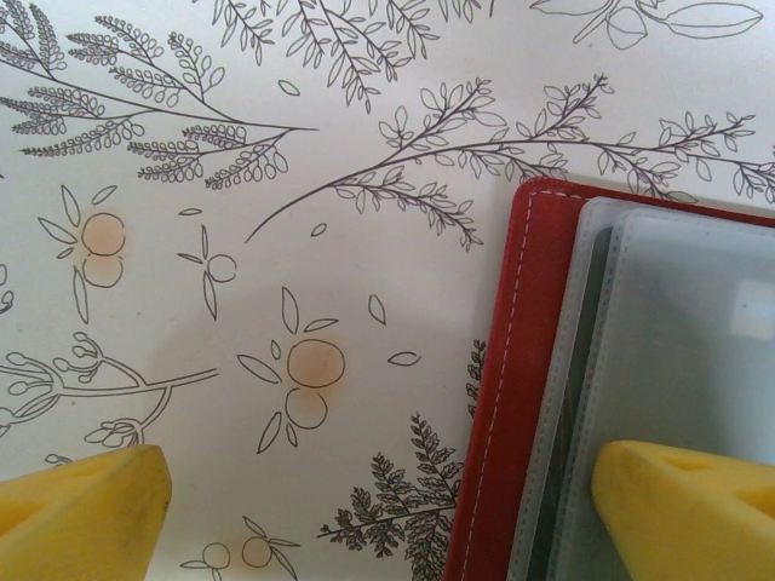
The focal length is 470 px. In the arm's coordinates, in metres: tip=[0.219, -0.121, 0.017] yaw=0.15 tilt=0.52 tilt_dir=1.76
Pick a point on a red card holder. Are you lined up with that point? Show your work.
Red card holder: pixel (503, 363)
Where the gripper would land: (401, 451)
Offset right in the picture ≈ 0.022 m
Offset up in the picture ≈ 0.019 m
Picture right, in the arm's axes = (cos(yaw), sin(yaw)) = (cos(0.15), sin(0.15)) = (0.989, 0.149)
Picture up, in the arm's axes = (-sin(yaw), cos(yaw)) = (-0.149, 0.989)
Move = offset right · picture right + offset up · picture up = 0.022 · (0.989, 0.149) + 0.019 · (-0.149, 0.989) = (0.019, 0.022) m
New position = tip + move = (0.219, -0.121) + (0.019, 0.022) = (0.238, -0.099) m
Length of the move = √(0.019² + 0.022²) = 0.029 m
Lined up (within 0.02 m)? 0.029 ≥ 0.02, so no
